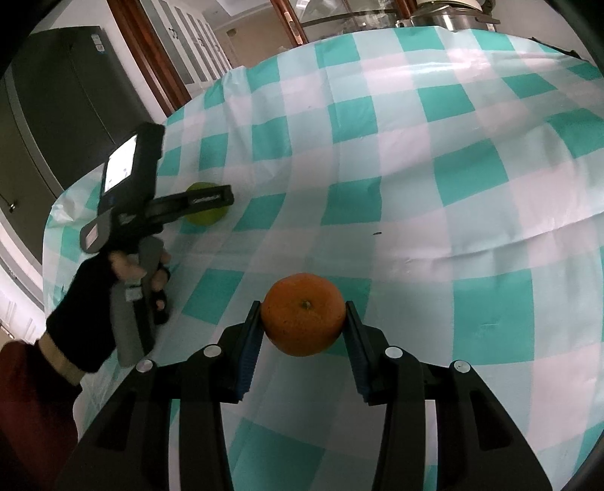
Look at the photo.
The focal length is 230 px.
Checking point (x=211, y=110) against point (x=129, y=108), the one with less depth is point (x=211, y=110).
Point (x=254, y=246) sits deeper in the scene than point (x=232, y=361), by 15.5 cm.
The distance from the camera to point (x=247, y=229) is 25.6 cm.
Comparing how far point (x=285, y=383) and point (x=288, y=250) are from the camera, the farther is point (x=288, y=250).
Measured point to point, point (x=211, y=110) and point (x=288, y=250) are 29.1 cm apart.
